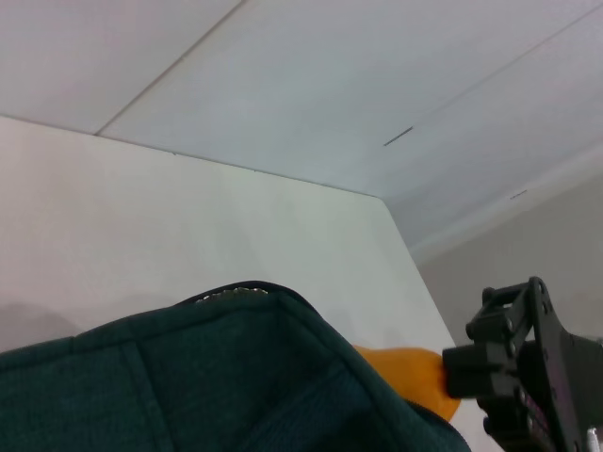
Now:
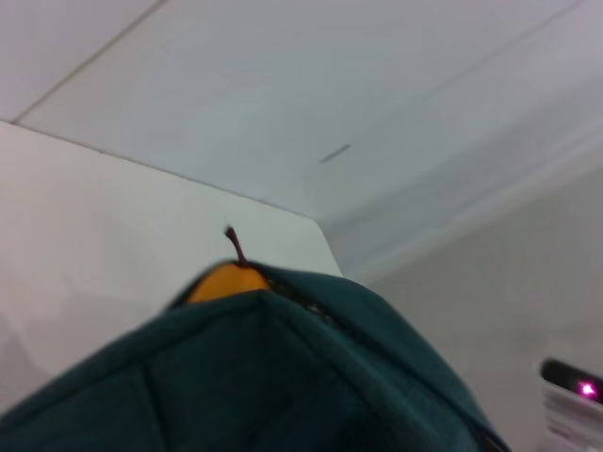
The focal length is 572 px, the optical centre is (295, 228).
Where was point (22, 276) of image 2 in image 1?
[111, 274]
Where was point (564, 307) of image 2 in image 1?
out of view
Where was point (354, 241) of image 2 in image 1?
[422, 215]
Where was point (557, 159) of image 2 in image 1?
out of view
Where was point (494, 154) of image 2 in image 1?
[567, 124]
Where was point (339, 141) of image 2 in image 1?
[400, 125]
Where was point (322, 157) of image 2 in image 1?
[384, 141]
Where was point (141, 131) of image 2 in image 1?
[210, 131]
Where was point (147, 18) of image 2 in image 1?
[210, 34]
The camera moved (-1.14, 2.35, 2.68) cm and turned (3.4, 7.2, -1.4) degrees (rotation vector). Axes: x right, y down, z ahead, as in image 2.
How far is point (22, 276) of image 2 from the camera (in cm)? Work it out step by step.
Match in image 1: (111, 274)
Lens distortion: small
With the camera's turn undone = (111, 274) rotated by (-3.4, -7.2, 1.4) degrees = (25, 306)
Shift in y = 306 - 276 = 30 px
Pixels from centre = 306 - 228 = 78 px
Depth = (focal length * move down - pixels from centre * move ahead) / shift = (572 * 2.35 - 78 * 2.68) / 30 = (1344.2 - 209.04) / 30 = 1135.16 / 30 = 37.8 cm
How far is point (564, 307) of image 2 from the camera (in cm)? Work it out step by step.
Match in image 1: out of view, so can't triangulate
Estimated depth ≈ 147.1 cm
